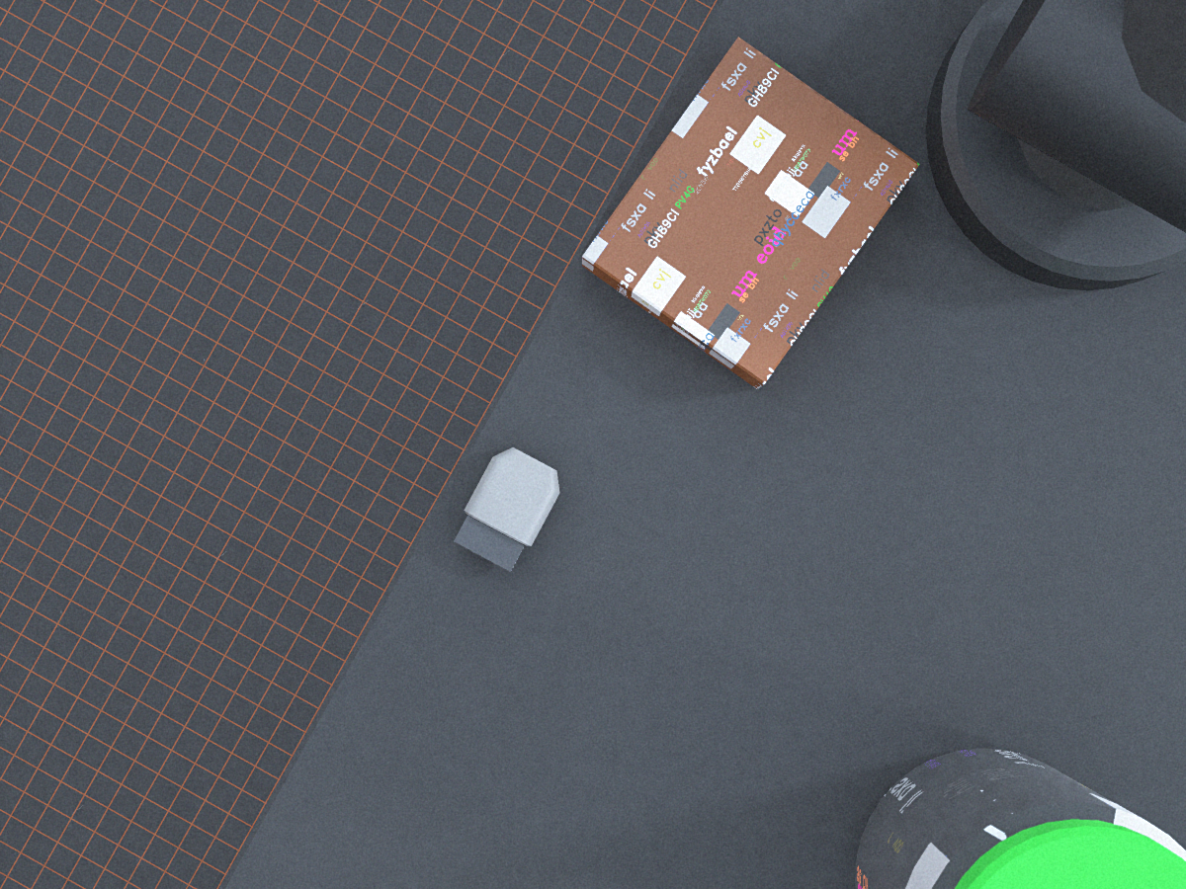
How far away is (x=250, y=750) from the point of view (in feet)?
4.58

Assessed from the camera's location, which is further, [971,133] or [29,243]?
[29,243]

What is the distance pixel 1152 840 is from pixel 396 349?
0.97m

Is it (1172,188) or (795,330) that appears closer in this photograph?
(1172,188)

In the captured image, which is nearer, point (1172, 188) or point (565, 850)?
point (1172, 188)

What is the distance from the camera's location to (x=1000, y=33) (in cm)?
60.4

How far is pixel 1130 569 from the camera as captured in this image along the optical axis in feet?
2.08

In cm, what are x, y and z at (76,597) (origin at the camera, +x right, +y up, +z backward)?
(-38.2, -11.3, -140.1)

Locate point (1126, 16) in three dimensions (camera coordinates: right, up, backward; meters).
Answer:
(0.139, 0.111, -0.492)

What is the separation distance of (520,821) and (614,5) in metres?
0.91

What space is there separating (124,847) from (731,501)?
900 mm

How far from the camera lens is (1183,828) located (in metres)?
0.63

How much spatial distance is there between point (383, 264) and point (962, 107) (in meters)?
0.85

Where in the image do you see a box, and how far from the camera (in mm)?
[748, 213], 611 mm

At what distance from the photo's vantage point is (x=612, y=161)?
141.2cm

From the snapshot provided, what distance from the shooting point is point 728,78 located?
2.011ft

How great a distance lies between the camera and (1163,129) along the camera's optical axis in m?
0.50

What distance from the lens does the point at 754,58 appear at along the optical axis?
61.3 centimetres
